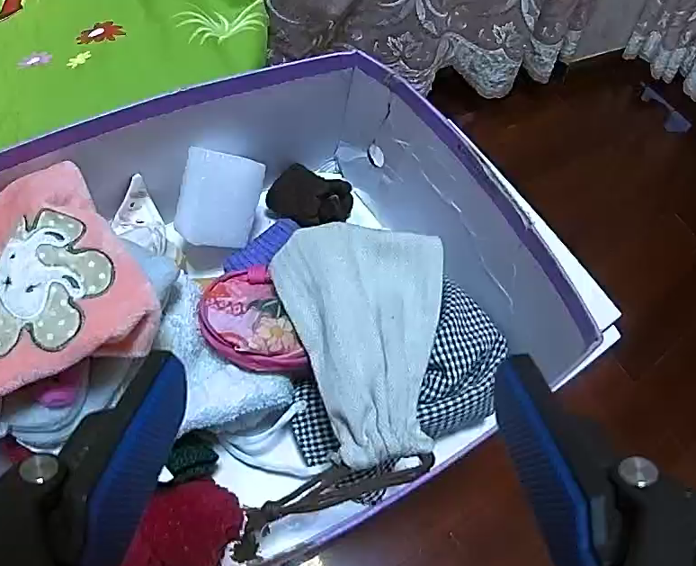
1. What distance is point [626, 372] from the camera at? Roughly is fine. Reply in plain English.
Looks like 38 inches.
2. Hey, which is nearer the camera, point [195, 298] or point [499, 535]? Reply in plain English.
It looks like point [195, 298] is nearer.
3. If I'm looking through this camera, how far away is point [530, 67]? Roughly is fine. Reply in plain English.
About 47 inches.
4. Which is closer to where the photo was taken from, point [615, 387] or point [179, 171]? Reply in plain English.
That would be point [179, 171].
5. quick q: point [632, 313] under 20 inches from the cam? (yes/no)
no
